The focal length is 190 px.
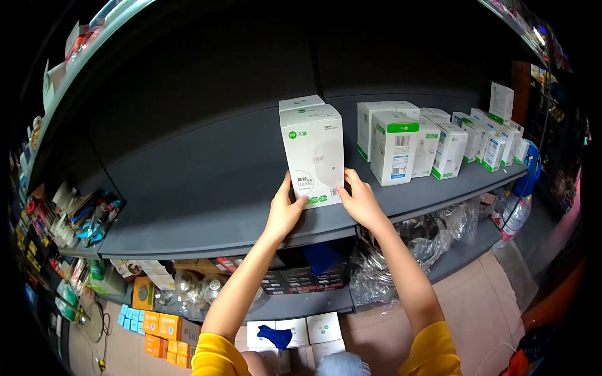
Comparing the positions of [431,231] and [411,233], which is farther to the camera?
[411,233]

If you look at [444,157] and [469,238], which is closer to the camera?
[444,157]

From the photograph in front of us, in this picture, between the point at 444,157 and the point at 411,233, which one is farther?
the point at 411,233

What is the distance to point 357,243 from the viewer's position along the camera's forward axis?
0.569 metres

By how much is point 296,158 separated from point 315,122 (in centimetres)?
7.1

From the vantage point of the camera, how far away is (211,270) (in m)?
0.646

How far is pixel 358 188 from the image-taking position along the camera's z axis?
32.8 cm

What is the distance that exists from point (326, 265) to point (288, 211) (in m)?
0.297

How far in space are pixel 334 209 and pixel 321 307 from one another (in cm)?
42.6

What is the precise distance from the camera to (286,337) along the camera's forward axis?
0.480 meters

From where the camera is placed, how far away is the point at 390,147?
0.378m

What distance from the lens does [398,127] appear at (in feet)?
1.147

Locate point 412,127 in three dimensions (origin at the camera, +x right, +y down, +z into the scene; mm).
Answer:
(235, -130, 348)

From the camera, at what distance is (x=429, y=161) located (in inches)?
16.46

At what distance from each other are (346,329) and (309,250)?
46.7 centimetres

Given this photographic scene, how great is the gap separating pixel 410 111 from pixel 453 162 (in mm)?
185

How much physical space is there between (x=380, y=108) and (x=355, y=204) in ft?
0.934

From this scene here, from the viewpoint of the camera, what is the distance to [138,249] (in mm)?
394

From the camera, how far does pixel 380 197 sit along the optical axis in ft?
1.400

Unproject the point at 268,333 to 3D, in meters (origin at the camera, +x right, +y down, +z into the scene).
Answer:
(-0.106, 0.467, 0.488)

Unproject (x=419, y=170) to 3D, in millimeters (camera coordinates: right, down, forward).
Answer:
(303, -47, 432)
